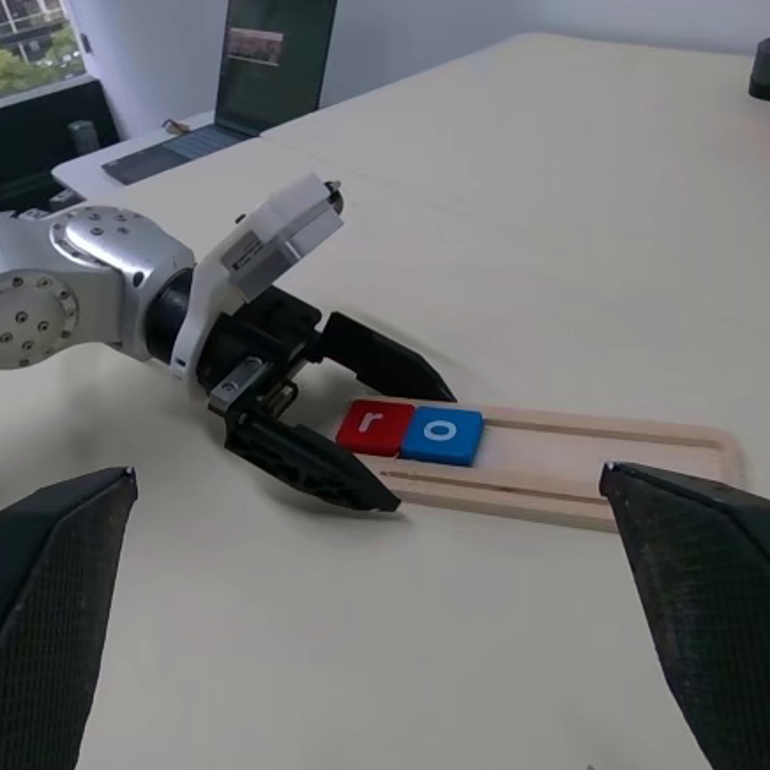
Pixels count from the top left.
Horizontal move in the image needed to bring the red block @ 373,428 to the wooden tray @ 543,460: right.
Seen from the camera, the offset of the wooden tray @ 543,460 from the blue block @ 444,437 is 3.9 centimetres to the right, 0.9 centimetres down and 1.4 centimetres back.
